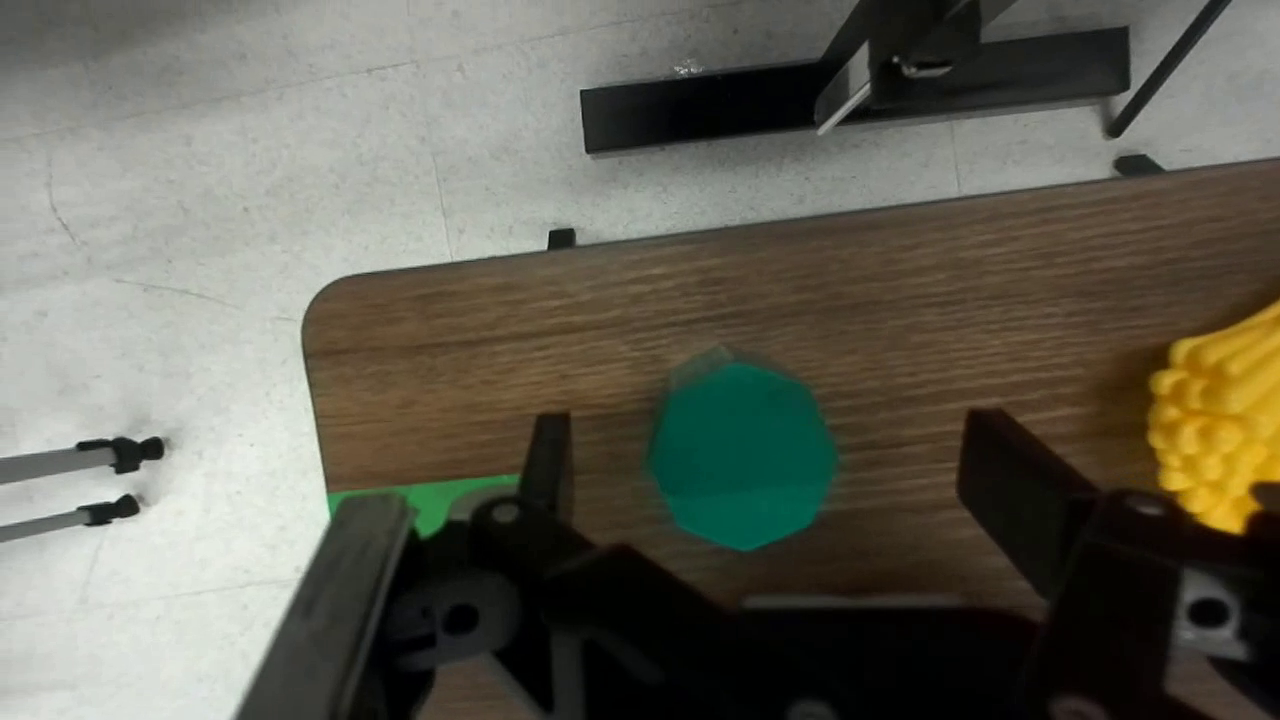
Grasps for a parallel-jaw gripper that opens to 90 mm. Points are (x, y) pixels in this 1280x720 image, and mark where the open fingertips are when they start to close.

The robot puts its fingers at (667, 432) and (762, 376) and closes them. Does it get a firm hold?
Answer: No

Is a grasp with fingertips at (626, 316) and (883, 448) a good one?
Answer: Yes

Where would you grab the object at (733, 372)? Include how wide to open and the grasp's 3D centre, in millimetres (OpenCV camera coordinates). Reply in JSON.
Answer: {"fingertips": [[618, 468], [850, 389]], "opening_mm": 58, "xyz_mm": [22, 16, 175]}

